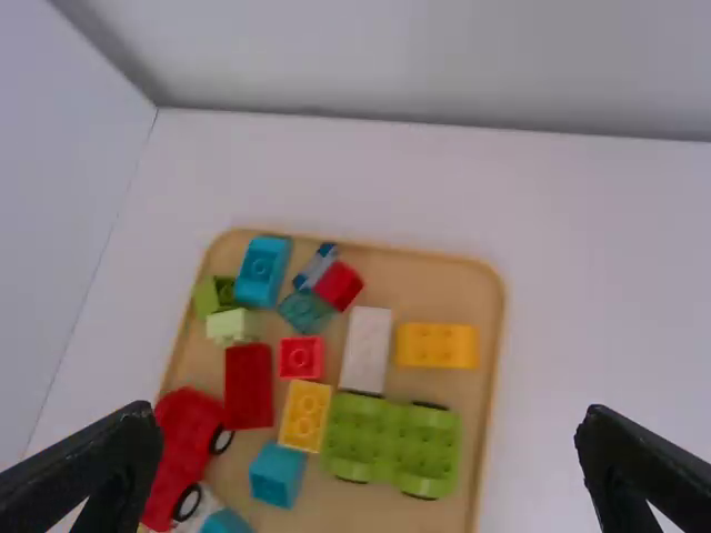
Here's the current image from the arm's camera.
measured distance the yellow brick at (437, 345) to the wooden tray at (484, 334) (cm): 4.2
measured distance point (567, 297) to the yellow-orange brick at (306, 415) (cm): 21.7
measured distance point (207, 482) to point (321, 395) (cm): 12.0
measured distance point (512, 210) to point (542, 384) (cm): 14.2
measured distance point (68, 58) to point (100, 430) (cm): 43.0
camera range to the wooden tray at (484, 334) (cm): 33.3
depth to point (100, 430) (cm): 7.6
